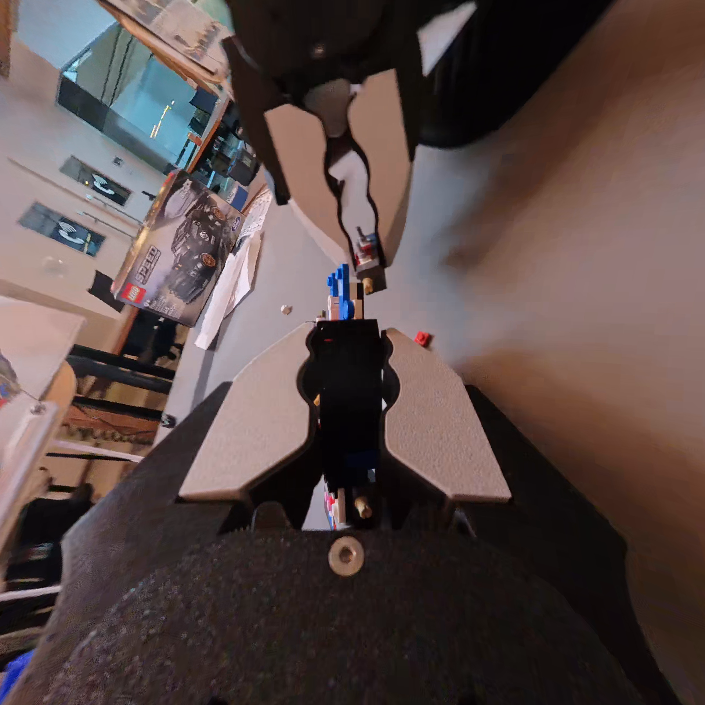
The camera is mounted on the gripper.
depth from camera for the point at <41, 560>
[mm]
Depth: 1522 millimeters.
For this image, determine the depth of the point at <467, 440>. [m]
Estimated at 0.075 meters.
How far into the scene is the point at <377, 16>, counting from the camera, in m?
Depth: 0.132 meters.
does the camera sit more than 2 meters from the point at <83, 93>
yes
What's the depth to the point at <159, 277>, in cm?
The point at <159, 277> sits about 56.4 centimeters away.
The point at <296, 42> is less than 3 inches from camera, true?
no
